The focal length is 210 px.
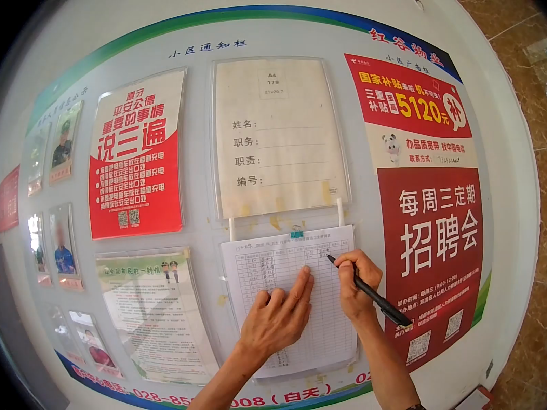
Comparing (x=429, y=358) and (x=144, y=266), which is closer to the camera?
(x=144, y=266)

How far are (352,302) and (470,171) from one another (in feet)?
1.613

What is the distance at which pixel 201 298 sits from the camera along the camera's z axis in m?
0.308

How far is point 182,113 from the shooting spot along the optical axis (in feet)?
1.035

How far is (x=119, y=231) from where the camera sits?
0.289m

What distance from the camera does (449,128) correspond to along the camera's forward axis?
371mm

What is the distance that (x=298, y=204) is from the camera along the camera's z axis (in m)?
0.325

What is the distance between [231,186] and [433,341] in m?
0.613

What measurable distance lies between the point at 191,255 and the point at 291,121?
10.67 inches

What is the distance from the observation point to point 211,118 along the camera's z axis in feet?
1.042

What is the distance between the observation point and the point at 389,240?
13.48 inches

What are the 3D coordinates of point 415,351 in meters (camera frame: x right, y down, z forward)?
(0.344, 0.363, 0.332)

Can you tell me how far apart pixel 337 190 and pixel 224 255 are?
0.680 ft

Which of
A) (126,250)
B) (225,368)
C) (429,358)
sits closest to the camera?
(225,368)

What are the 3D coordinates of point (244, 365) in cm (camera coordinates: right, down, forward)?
(-5.0, 24.3, 24.9)

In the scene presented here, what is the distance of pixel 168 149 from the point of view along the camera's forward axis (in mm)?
306

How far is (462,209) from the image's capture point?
1.186ft

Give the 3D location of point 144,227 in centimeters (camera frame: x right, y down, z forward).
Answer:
(-21.4, 3.5, 29.8)

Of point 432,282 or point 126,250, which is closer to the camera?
point 126,250

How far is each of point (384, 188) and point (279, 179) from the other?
0.195m

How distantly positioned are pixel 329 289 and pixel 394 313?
0.130 m

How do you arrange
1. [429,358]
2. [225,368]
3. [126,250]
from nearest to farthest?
[225,368] → [126,250] → [429,358]

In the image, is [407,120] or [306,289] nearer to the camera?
[306,289]
